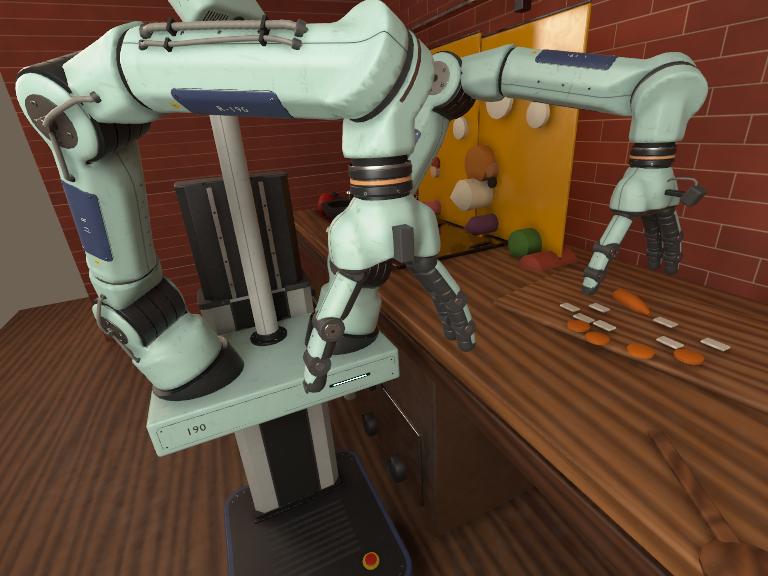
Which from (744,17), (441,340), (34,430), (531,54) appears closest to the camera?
(531,54)

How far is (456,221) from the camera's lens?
1.910m

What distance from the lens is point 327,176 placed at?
325.8cm

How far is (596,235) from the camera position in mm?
1661

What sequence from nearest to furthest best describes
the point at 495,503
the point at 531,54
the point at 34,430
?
the point at 531,54 < the point at 495,503 < the point at 34,430

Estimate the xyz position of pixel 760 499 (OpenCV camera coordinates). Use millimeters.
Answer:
(517, 290, 537)

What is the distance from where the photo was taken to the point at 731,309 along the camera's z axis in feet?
3.354

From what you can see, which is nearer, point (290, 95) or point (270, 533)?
point (290, 95)

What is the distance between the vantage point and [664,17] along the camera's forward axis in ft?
4.141

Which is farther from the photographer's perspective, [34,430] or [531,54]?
[34,430]

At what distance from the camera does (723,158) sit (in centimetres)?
120.1

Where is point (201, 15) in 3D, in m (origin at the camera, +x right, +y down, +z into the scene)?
(-0.293, -0.437, 0.627)

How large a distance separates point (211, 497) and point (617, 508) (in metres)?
1.626

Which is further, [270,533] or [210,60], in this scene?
[270,533]

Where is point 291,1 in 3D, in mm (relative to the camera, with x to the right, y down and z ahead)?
(-649, -2011, 2747)

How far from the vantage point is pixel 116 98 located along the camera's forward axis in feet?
1.263

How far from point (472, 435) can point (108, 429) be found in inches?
76.35

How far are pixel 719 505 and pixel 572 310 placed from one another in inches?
21.03

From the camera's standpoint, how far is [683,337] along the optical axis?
884 mm

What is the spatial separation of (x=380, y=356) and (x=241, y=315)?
0.394 metres

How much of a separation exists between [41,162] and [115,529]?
7.454 ft

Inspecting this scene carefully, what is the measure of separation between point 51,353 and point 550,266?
3.428 meters

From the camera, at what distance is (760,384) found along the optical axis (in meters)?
0.724
